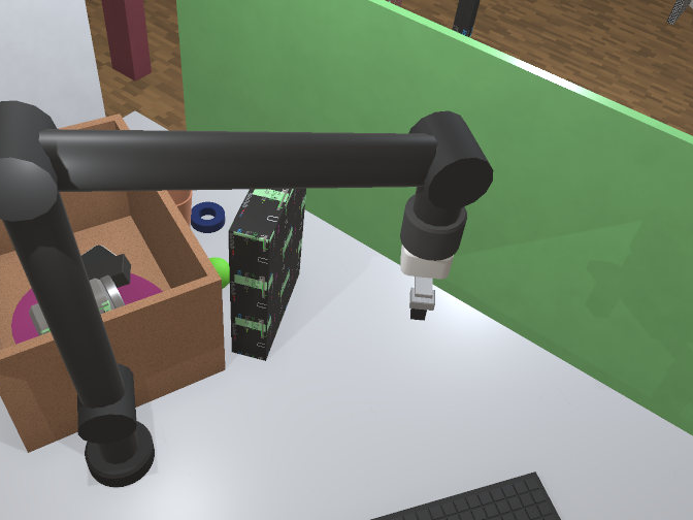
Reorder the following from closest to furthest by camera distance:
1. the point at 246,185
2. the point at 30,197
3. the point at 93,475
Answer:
the point at 30,197, the point at 246,185, the point at 93,475

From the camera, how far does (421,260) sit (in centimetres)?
80.5

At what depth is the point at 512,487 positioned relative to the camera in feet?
3.330

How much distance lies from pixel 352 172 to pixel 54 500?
2.081 feet

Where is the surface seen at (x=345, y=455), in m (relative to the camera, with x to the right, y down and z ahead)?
(-0.001, 0.287, 1.040)

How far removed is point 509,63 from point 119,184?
719 millimetres

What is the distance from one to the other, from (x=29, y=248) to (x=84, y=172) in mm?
102

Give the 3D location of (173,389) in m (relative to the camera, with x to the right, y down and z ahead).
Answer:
(-0.263, 0.197, 1.078)

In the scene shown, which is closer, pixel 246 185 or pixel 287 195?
pixel 246 185

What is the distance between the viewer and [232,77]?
1.522 meters

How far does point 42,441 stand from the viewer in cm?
99.2

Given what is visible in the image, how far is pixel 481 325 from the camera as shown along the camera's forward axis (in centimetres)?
123.0

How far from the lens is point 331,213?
1.589 m

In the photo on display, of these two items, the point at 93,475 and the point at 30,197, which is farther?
the point at 93,475

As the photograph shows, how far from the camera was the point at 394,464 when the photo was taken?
1.038 metres

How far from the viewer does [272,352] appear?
1149 mm

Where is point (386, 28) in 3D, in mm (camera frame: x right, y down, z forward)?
(68, -396, 1213)

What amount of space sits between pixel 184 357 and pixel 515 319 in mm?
706

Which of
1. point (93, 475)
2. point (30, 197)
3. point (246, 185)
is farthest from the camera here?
point (93, 475)

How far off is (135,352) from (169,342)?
1.91 inches

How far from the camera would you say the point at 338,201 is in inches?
61.08

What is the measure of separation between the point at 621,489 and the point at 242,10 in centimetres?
108.4
